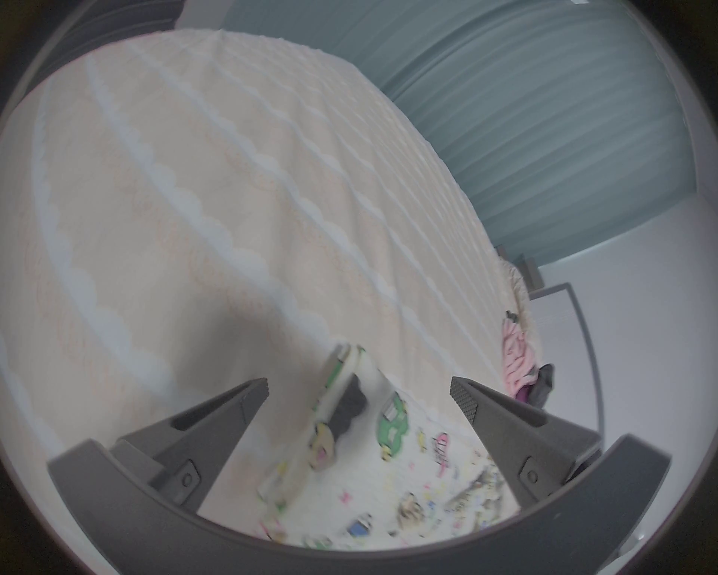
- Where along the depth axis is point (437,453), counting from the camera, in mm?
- 163 mm
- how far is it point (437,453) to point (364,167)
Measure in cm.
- 36.2 cm
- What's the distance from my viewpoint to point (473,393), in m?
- 0.068 m
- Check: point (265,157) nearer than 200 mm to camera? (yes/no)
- yes
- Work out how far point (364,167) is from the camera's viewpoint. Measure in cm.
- 23.9 cm
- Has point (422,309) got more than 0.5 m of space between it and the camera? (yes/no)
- no
